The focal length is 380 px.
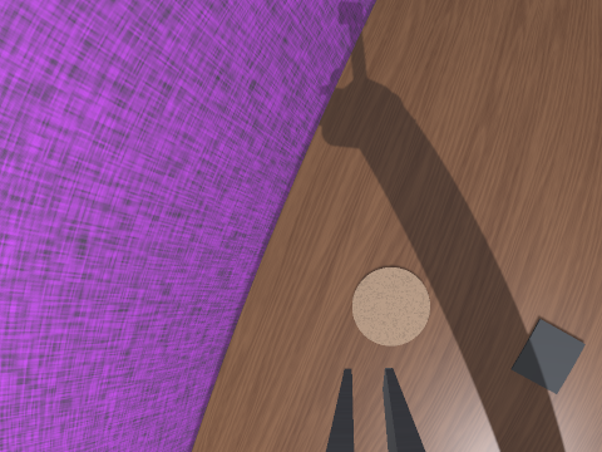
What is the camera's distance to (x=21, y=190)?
310 mm

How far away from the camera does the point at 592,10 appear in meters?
0.36

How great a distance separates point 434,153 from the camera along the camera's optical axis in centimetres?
42.3

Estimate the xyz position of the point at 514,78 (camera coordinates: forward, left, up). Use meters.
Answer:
(0.395, -0.263, 0.186)

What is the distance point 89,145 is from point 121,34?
123 millimetres

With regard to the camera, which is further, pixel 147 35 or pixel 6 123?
pixel 147 35

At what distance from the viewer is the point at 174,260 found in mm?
555

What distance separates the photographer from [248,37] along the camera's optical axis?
508 millimetres

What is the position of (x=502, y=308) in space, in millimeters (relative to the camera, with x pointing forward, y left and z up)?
(364, -217, -90)

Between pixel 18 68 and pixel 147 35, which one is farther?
pixel 147 35

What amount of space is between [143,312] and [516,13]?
2.253ft

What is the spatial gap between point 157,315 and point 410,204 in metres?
0.41

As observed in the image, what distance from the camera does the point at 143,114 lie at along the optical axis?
1.357 ft

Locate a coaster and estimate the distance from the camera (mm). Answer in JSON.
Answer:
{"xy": [390, 306], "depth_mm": 411}

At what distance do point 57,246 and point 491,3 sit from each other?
0.64m

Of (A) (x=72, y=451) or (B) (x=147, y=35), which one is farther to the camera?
(A) (x=72, y=451)

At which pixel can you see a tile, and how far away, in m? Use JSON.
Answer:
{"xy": [548, 357], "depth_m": 0.328}

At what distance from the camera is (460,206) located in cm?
40.1

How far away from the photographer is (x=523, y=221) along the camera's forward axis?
0.37 metres
